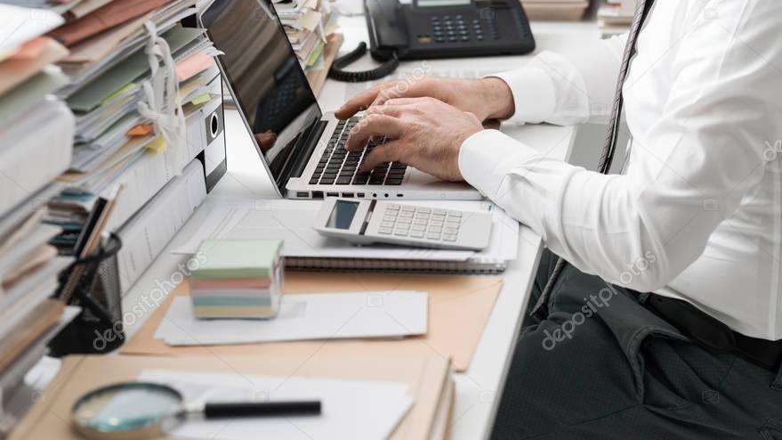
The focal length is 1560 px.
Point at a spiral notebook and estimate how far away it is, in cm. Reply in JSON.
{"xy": [339, 249], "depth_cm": 133.3}
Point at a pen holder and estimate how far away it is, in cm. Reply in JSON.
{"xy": [93, 305], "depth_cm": 120.9}
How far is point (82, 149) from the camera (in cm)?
124.7
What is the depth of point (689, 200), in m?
1.281
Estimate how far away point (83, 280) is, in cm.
119.6
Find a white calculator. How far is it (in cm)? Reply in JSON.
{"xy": [403, 224], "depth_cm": 135.0}
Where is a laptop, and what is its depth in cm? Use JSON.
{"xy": [298, 110], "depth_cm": 159.1}
